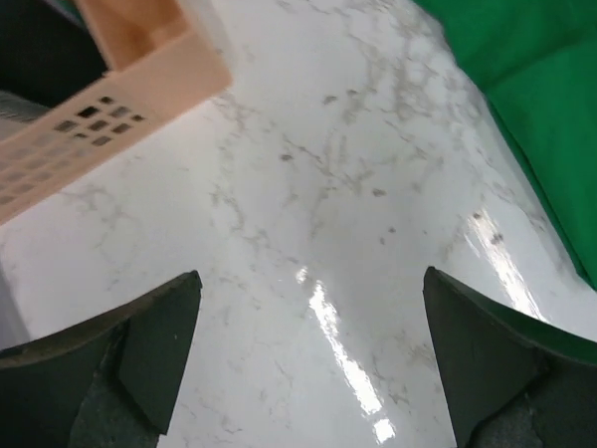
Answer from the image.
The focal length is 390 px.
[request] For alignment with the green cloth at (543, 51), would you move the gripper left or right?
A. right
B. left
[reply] A. right
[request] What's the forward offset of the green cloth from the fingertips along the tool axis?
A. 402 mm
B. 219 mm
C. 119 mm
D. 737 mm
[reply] B. 219 mm
